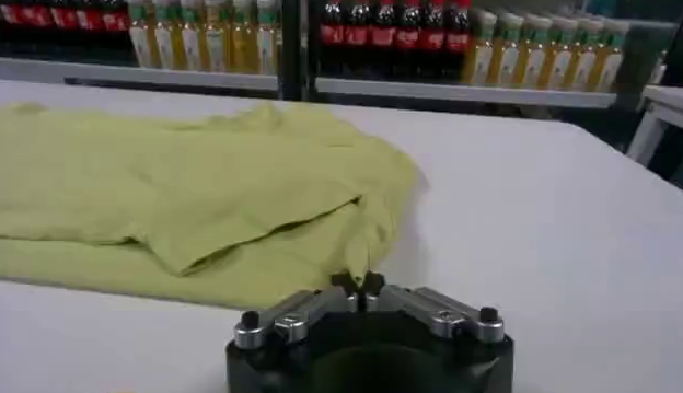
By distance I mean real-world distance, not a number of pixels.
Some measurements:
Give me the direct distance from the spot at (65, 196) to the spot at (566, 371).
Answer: Estimated: 15.2 inches.
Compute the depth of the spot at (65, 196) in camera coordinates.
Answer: The spot at (65, 196) sits about 12.2 inches away.
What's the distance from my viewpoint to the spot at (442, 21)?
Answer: It's roughly 39.6 inches from the lens.
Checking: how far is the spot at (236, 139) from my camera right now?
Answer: Maybe 16.3 inches.
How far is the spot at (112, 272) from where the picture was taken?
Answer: Estimated at 9.2 inches.
